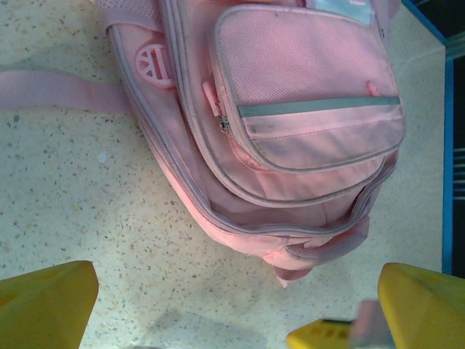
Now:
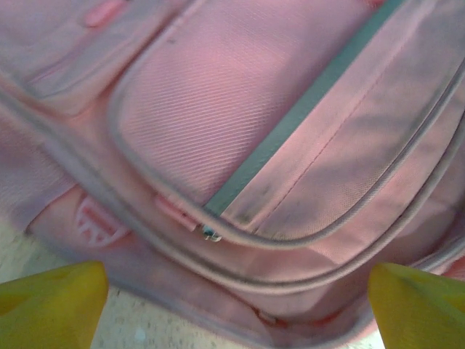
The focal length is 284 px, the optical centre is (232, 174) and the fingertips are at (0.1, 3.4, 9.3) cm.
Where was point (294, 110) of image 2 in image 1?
[308, 103]
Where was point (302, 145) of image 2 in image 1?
[300, 122]
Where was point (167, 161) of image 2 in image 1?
[234, 68]
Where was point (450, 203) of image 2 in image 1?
[326, 216]
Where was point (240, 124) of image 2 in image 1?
[280, 86]
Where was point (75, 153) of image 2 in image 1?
[180, 14]
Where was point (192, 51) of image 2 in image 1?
[283, 31]
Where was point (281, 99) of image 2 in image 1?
[306, 93]
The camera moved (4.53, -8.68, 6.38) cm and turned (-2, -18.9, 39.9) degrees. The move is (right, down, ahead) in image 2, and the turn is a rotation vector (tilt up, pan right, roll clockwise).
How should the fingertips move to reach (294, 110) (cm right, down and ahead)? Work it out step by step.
In image 1: (308, 103)
Lens distortion: small
Without the rotation = (308, 103) rotated by (2, 18.9, -39.9) degrees = (335, 13)
Disparity in y = 13 − 110 = -97 px
Pixels from centre = 13 − 174 = -161 px
Depth = (focal length × move down − pixels from centre × move ahead) ÷ disparity = (284 × (-8.68) − (-161) × 6.38) ÷ (-97) = (-2465.12 − (-1027.18)) ÷ (-97) = -1437.94 ÷ (-97) = 14.8 cm
Right of the camera = (x − centre x) × depth ÷ focal length = (294 − 232) × 14.8 ÷ 284 = 3.2 cm
Down from the camera = (y − centre y) × depth ÷ focal length = (110 − 174) × 14.8 ÷ 284 = -3.3 cm
From the fingertips = (right, down, depth) − fingertips = (3.2, -3.3, 14.8) − (0.1, 3.4, 9.3) = (3.1, -6.7, 5.5) cm
If I closed now, would that point be between the fingertips? no
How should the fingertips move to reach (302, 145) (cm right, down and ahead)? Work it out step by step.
In image 1: (300, 122)
Lens distortion: small
Without the rotation = (300, 122) rotated by (2, 18.9, -39.9) degrees = (341, 36)
Disparity in y = 36 − 145 = -109 px
Pixels from centre = 36 − 174 = -138 px
Depth = (focal length × move down − pixels from centre × move ahead) ÷ disparity = (284 × (-8.68) − (-138) × 6.38) ÷ (-109) = (-2465.12 − (-880.44)) ÷ (-109) = -1584.68 ÷ (-109) = 14.5 cm
Right of the camera = (x − centre x) × depth ÷ focal length = (302 − 232) × 14.5 ÷ 284 = 3.6 cm
Down from the camera = (y − centre y) × depth ÷ focal length = (145 − 174) × 14.5 ÷ 284 = -1.5 cm
From the fingertips = (right, down, depth) − fingertips = (3.6, -1.5, 14.5) − (0.1, 3.4, 9.3) = (3.5, -4.9, 5.2) cm
If I closed now, would that point be between the fingertips? no
